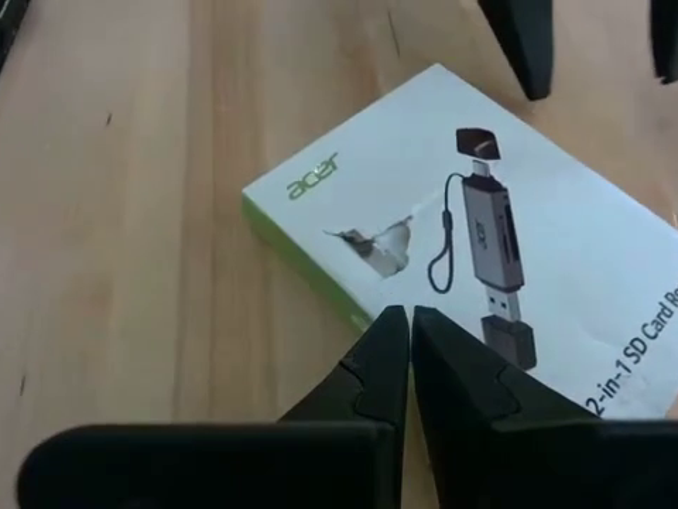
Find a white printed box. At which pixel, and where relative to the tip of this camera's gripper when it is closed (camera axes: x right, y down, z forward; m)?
(492, 269), offset (0.020, -0.014, 0.005)

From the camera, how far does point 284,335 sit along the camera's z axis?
11.8 cm

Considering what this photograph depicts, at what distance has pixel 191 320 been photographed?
0.394 ft

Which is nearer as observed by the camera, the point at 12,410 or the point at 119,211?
the point at 12,410

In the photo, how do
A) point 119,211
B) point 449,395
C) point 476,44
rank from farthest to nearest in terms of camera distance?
point 476,44 → point 119,211 → point 449,395

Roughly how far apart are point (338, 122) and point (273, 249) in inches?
2.06

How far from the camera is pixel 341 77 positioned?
0.541 ft

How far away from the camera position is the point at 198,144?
149mm

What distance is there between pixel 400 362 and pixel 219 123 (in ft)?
0.361

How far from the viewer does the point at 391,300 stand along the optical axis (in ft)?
0.370

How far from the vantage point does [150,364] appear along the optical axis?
0.115 metres

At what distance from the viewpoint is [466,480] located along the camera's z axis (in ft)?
0.220

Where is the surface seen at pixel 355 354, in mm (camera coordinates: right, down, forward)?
(3, 17, 79)

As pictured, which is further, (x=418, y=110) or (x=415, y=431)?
(x=418, y=110)

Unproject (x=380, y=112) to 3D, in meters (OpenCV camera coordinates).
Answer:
(0.013, -0.045, 0.144)

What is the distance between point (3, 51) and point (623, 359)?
217mm

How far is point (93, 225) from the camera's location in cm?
13.4

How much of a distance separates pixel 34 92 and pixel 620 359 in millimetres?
192
